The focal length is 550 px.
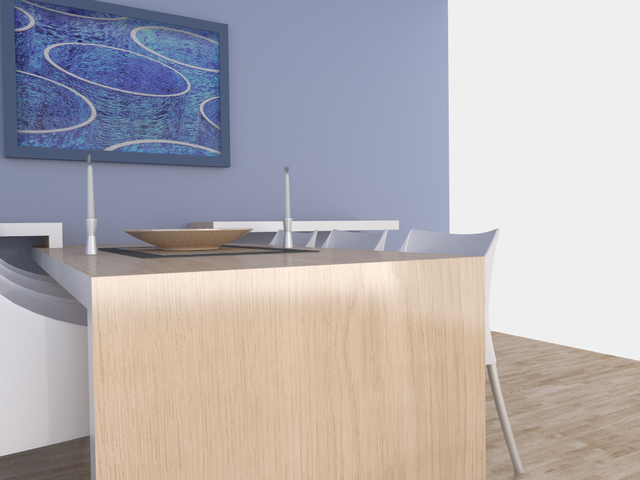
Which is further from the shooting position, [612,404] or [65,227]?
[65,227]

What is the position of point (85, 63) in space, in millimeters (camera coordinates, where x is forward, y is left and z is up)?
(3101, 1313, 988)

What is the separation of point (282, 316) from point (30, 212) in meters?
2.39

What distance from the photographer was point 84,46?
3100 millimetres

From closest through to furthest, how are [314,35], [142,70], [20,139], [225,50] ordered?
[20,139] → [142,70] → [225,50] → [314,35]

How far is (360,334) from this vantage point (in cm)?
131

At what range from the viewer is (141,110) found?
3.26 m

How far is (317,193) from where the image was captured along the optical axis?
12.9 feet

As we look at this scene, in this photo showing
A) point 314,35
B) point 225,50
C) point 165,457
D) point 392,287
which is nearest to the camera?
point 165,457

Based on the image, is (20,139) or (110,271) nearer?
(110,271)

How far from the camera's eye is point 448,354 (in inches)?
57.2

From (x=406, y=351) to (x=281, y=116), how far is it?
2.70 m

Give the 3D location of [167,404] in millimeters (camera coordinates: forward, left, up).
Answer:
(1088, 299, -322)

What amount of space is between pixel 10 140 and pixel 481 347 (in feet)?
8.65

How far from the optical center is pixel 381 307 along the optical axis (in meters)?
1.34

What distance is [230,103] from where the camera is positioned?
361 cm

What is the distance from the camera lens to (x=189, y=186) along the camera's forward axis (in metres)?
3.48

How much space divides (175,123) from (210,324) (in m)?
2.48

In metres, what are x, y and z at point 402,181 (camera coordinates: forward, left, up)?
(4.32, -0.65, 0.46)

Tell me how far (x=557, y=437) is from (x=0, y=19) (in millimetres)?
3344

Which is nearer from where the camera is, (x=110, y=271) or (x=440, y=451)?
(x=110, y=271)

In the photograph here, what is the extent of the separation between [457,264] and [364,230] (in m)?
2.68

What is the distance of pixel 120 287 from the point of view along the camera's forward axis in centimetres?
104
